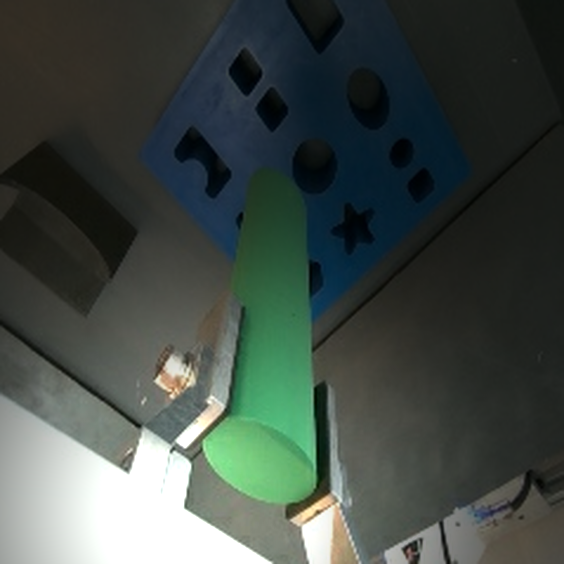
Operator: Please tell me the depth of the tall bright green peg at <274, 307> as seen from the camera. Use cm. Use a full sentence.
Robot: The tall bright green peg at <274, 307> lies at roughly 15.0 centimetres from the camera.
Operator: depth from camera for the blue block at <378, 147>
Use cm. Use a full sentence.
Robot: The blue block at <378, 147> lies at roughly 34.5 centimetres from the camera.
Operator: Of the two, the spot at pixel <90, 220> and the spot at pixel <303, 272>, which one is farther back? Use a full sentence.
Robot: Of the spot at pixel <90, 220> and the spot at pixel <303, 272>, the more remote from the camera is the spot at pixel <90, 220>.
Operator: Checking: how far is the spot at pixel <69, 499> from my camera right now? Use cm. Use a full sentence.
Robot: The distance from the camera to the spot at pixel <69, 499> comes out to 6.7 centimetres.
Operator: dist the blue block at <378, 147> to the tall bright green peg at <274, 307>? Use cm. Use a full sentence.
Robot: In the real scene, the blue block at <378, 147> and the tall bright green peg at <274, 307> are separated by 23.9 centimetres, point to point.
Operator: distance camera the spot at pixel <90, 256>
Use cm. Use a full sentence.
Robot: The spot at pixel <90, 256> lies at roughly 46.9 centimetres from the camera.
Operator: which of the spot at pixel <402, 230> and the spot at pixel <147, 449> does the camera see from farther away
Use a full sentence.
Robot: Of the spot at pixel <402, 230> and the spot at pixel <147, 449>, the one sitting further away is the spot at pixel <402, 230>.
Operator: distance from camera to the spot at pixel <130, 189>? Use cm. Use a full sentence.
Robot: From the viewpoint of this photo, the spot at pixel <130, 189> is 43.2 centimetres away.
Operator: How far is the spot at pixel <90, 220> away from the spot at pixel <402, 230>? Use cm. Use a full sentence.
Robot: The vector from the spot at pixel <90, 220> to the spot at pixel <402, 230> has a length of 33.5 centimetres.
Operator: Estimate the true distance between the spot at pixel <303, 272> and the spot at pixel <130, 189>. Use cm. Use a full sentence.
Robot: A straight line from the spot at pixel <303, 272> to the spot at pixel <130, 189> would be 32.2 centimetres long.
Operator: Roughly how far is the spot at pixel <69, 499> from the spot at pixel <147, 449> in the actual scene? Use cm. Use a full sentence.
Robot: The 3D distance between the spot at pixel <69, 499> and the spot at pixel <147, 449> comes to 3.4 centimetres.
